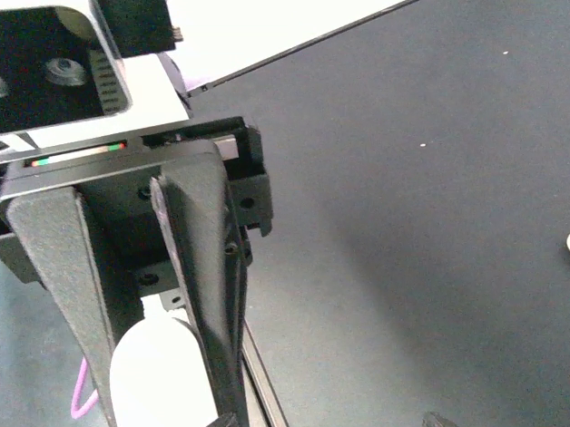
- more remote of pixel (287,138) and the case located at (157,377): pixel (287,138)
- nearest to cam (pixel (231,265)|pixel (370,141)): pixel (231,265)
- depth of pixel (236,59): 26.8 inches
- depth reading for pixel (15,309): 20.1 inches
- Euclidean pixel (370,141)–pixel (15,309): 19.8 inches
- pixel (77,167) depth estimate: 5.3 inches
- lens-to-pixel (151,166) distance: 5.2 inches
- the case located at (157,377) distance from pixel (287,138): 19.0 inches
